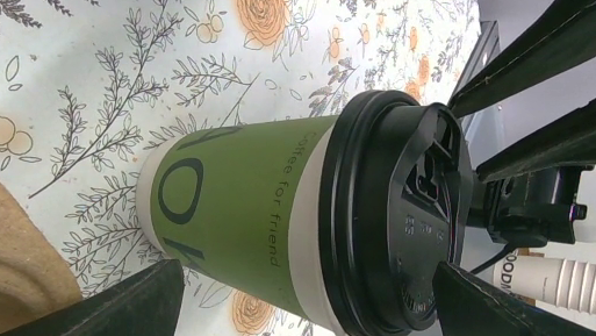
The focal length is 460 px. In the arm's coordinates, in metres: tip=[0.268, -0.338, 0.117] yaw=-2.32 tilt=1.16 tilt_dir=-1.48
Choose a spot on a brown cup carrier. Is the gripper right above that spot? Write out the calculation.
Brown cup carrier: at (11, 279)
Spot straight below the gripper: (242, 261)
Gap right in the picture ~ -0.077 m
Gap up in the picture ~ 0.010 m (as if seen from straight overhead; perspective puts the point's pixel below the landing spot)
Picture right, in the arm's axes = (cos(yaw), sin(yaw)) = (cos(-2.32), sin(-2.32)) = (-0.681, -0.732)
Picture up, in the arm's axes = (-sin(yaw), cos(yaw)) = (0.732, -0.681)
Move = gap right * picture right + gap up * picture up = -0.077 * (-0.681, -0.732) + 0.010 * (0.732, -0.681) = (0.060, 0.050) m
Target = tip + move = (0.268, -0.338) + (0.060, 0.050) = (0.328, -0.288) m
Length of the move = sqrt(0.060**2 + 0.050**2) = 0.078 m
Lined up (within 0.02 m)? 0.078 >= 0.02, so no
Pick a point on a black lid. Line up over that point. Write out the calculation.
Black lid: at (395, 171)
Spot straight below the gripper: (242, 261)
Gap right in the picture ~ 0.001 m
Gap up in the picture ~ 0.033 m
Picture right, in the arm's axes = (cos(yaw), sin(yaw)) = (cos(-2.32), sin(-2.32)) = (-0.681, -0.732)
Picture up, in the arm's axes = (-sin(yaw), cos(yaw)) = (0.732, -0.681)
Move = gap right * picture right + gap up * picture up = 0.001 * (-0.681, -0.732) + 0.033 * (0.732, -0.681) = (0.023, -0.023) m
Target = tip + move = (0.268, -0.338) + (0.023, -0.023) = (0.291, -0.361) m
Length of the move = sqrt(0.023**2 + (-0.023)**2) = 0.033 m
Lined up before moving (within 0.02 m)? 0.033 >= 0.02, so no
